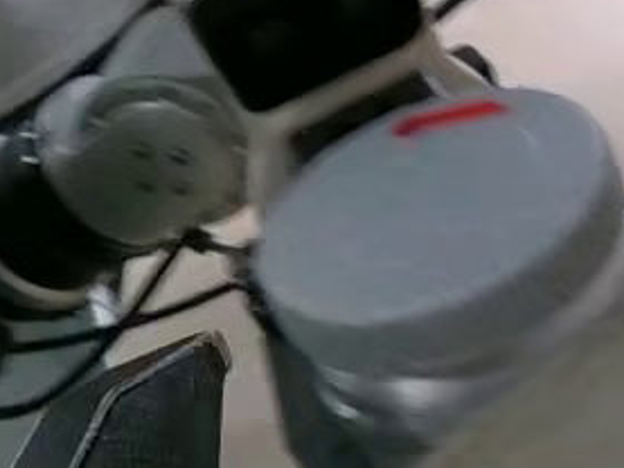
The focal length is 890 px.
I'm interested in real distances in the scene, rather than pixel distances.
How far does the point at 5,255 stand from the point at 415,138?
221mm

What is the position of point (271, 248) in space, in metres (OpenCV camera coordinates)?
(-0.005, 0.002, 0.119)

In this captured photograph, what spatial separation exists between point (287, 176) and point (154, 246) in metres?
0.121

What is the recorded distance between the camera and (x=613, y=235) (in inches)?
3.82

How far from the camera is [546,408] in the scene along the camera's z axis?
0.331 feet

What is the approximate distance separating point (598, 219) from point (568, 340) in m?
0.014

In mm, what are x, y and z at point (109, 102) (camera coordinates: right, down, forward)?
(-58, -38, 272)

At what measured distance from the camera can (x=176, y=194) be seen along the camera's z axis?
28.2 cm

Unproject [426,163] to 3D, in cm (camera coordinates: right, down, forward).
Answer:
(1.5, -0.9, 11.6)

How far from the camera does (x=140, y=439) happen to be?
0.269 feet

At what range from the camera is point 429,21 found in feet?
0.588

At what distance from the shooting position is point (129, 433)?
3.15 inches

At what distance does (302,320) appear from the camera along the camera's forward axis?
10.4 centimetres

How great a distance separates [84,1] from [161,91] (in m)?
0.755

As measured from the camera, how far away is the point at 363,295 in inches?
3.93

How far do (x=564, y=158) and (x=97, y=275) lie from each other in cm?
24.4

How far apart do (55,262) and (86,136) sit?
5.5cm

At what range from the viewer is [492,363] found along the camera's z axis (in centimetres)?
9.6
